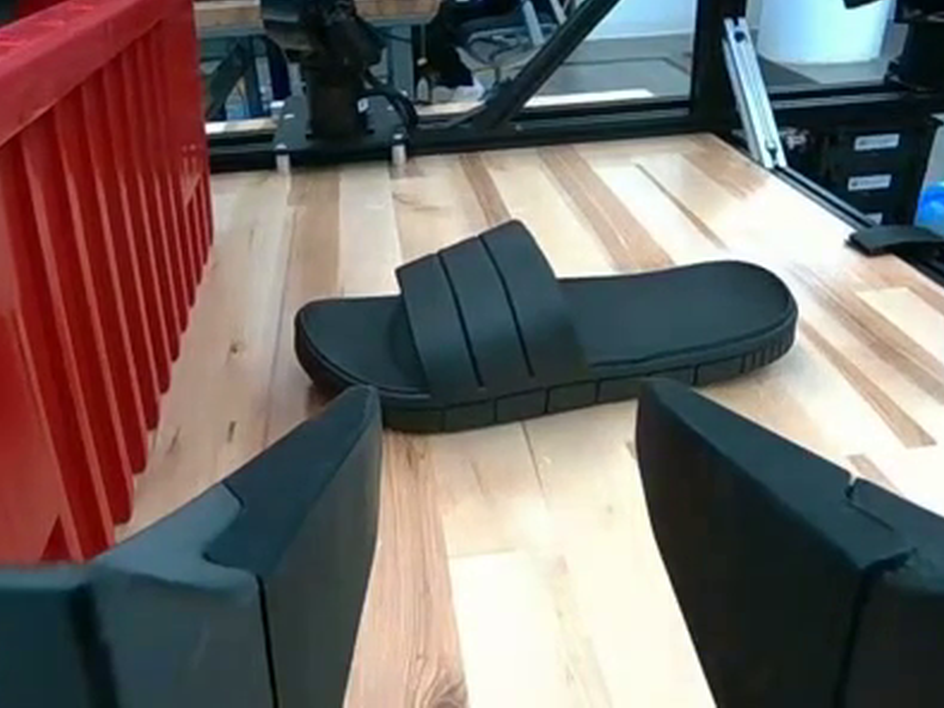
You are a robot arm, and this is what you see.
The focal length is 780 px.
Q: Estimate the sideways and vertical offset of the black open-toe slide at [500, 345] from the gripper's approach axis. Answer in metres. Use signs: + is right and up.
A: (0.014, -0.094)
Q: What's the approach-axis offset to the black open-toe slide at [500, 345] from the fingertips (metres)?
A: 0.233
